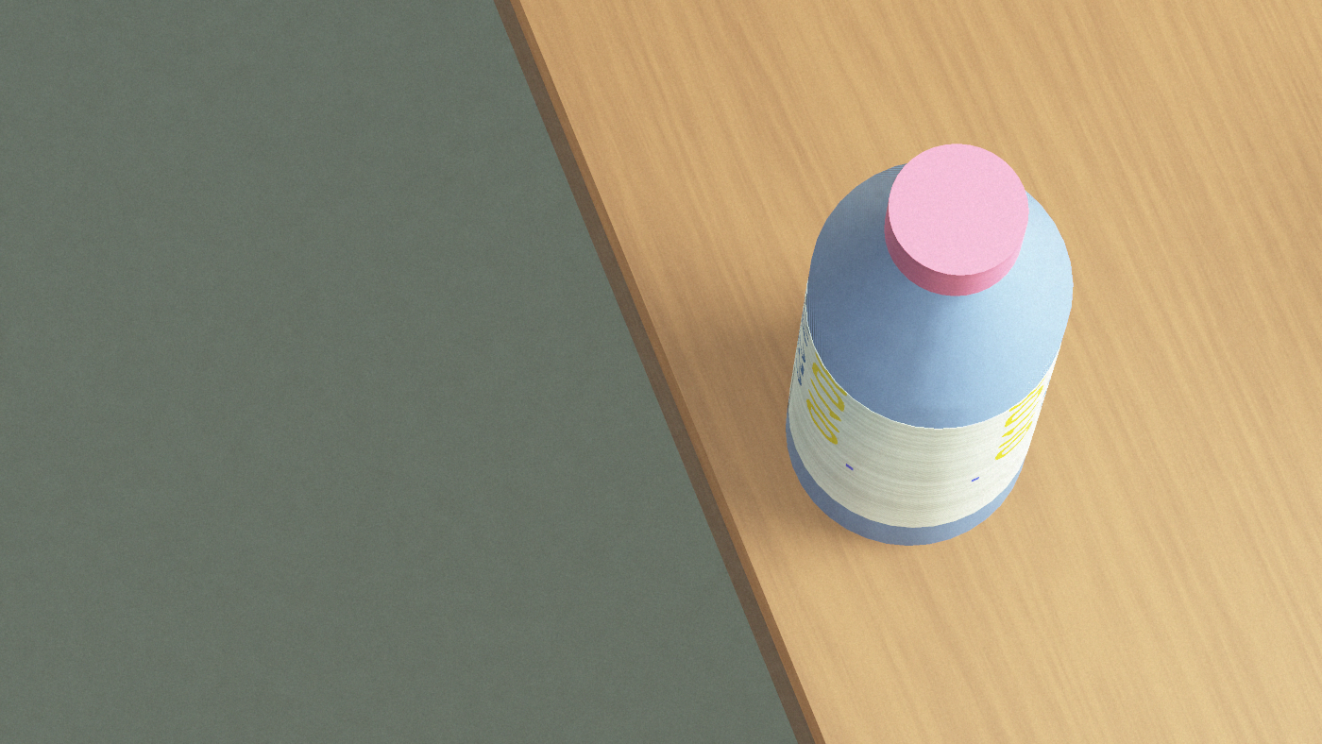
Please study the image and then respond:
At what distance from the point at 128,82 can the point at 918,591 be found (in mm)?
936

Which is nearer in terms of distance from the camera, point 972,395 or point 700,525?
point 972,395

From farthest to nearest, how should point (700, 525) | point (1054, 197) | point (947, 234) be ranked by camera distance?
point (700, 525), point (1054, 197), point (947, 234)

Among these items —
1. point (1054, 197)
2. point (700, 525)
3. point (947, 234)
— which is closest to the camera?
point (947, 234)

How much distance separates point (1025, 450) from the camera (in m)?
1.18

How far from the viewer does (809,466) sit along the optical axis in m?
1.18

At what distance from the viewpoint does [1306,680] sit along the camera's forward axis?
1190mm

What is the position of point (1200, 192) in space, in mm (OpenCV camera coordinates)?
(133, -44, 1230)

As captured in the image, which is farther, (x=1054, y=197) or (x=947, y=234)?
(x=1054, y=197)

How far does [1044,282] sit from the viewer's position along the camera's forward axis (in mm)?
1096

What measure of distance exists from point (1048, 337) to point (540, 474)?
93.0 cm

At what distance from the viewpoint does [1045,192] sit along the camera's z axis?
1.23m

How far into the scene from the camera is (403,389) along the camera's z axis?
2031mm

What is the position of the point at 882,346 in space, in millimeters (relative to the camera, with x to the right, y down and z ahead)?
(48, -6, 1093)

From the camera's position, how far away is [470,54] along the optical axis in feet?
6.82

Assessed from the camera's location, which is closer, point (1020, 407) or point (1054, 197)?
point (1020, 407)

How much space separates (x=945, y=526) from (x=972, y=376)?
0.326ft

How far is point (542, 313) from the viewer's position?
6.702 ft

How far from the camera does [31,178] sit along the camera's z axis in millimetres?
2056

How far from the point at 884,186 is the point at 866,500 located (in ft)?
0.33

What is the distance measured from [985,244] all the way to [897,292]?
0.091 ft

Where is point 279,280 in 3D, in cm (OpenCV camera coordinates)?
(-15.6, -3.7, 204.4)

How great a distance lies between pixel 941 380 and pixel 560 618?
0.92 meters
